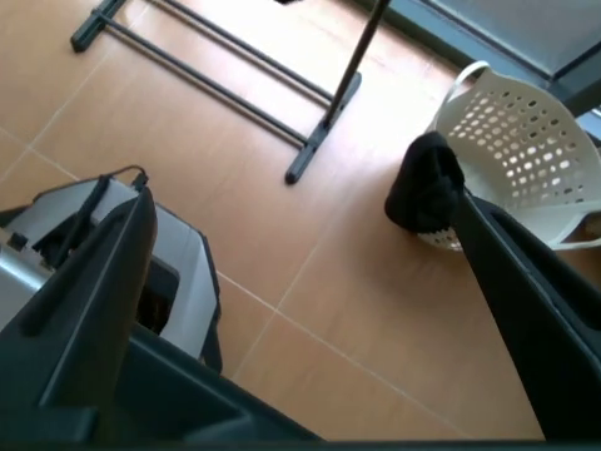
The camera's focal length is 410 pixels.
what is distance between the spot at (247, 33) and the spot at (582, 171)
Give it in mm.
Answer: About 970 mm apart.
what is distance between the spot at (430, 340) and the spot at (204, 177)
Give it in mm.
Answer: About 802 mm apart.
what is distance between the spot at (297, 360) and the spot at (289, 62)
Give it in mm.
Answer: About 860 mm apart.
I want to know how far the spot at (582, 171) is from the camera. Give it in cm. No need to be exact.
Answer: Somewhere near 102 cm.
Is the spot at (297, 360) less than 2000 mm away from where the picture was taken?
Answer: yes
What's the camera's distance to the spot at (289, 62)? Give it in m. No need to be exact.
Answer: 1.21 m or so.
